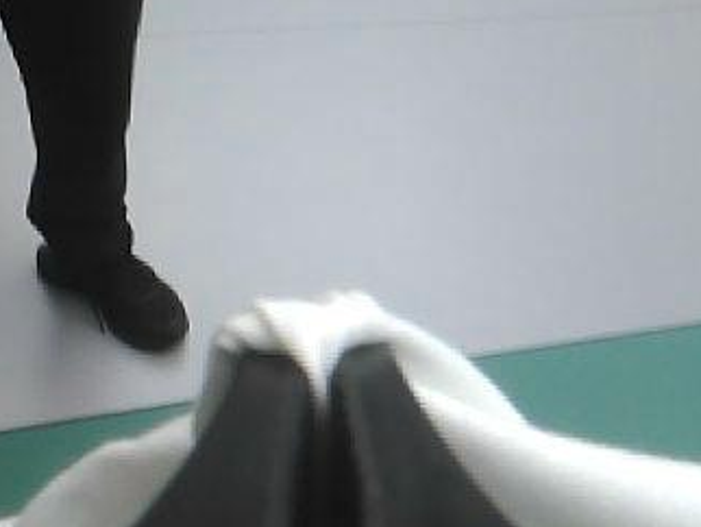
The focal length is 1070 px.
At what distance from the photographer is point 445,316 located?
1552mm

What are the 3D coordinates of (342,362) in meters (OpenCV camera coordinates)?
(-0.001, 0.010, 0.111)

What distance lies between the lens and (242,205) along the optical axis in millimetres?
1657

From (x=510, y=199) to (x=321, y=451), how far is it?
1.681 m

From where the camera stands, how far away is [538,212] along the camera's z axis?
1753mm

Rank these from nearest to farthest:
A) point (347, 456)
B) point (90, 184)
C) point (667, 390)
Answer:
point (347, 456), point (667, 390), point (90, 184)

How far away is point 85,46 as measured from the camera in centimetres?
111.1

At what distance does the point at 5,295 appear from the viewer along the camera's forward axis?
145.4 centimetres

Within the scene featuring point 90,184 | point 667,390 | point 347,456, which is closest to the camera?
point 347,456

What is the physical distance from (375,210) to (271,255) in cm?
20.5

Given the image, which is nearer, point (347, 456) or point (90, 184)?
point (347, 456)

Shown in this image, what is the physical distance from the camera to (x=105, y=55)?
3.728 ft

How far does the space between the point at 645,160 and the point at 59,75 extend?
1.130 meters

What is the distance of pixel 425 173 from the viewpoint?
1786 mm

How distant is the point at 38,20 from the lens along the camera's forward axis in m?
1.075

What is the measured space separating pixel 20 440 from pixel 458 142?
1.376 metres

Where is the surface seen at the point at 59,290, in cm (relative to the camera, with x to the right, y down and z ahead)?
(-39.5, 3.6, 147.0)

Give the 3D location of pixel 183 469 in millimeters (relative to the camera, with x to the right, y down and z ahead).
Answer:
(-14, 17, 92)

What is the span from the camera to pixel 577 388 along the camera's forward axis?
649mm

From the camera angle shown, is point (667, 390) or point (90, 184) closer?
point (667, 390)

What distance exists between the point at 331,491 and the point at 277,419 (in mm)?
15

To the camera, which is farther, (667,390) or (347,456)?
(667,390)

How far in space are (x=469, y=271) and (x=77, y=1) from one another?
778 mm
